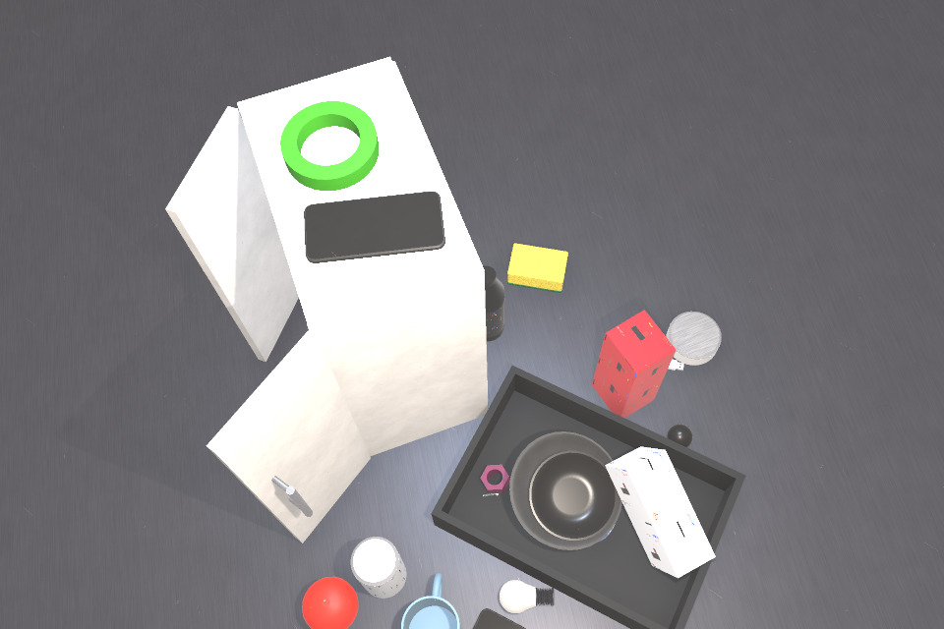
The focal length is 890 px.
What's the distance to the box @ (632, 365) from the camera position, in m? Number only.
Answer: 1.24
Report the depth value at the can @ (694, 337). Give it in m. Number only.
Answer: 1.44
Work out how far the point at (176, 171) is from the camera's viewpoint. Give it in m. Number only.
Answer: 1.65
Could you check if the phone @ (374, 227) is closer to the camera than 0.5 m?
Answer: No.
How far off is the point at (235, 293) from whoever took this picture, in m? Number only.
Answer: 1.28
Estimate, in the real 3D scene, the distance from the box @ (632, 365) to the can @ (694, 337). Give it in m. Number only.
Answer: 0.24
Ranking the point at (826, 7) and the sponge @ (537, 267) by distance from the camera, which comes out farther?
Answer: point at (826, 7)
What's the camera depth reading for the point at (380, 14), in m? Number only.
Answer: 1.80
